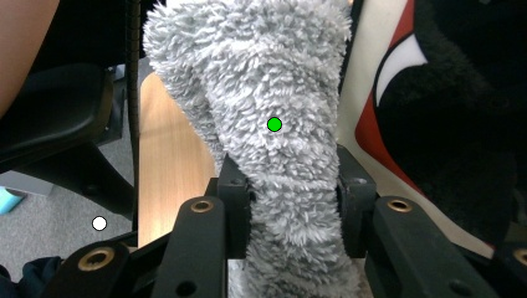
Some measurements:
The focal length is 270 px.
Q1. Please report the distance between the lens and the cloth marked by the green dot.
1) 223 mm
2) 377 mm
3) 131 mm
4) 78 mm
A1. 4

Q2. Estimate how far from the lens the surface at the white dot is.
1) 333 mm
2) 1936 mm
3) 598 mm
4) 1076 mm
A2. 4

